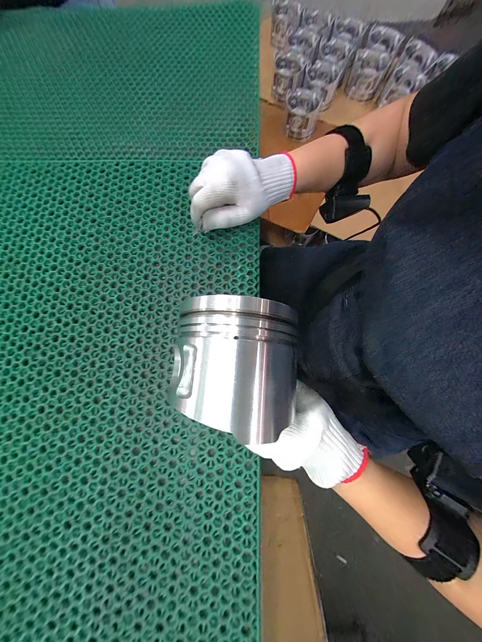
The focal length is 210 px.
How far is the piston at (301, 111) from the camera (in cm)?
72.7
